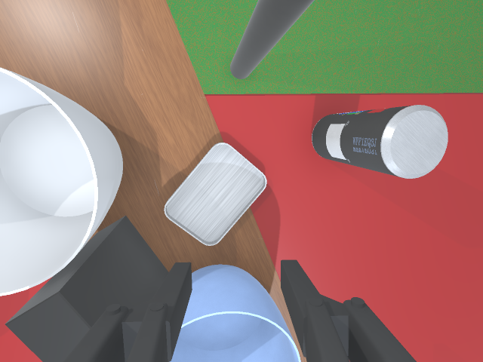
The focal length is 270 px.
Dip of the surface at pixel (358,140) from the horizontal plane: 90°
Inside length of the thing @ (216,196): 10.4 cm
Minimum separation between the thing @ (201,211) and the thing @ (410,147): 6.7 cm
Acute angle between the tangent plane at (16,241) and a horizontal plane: 81°
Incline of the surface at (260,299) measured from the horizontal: 88°
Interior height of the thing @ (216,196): 0.8 cm
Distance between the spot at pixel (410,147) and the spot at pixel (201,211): 21.5 cm
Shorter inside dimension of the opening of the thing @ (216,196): 7.3 cm
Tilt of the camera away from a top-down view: 14°
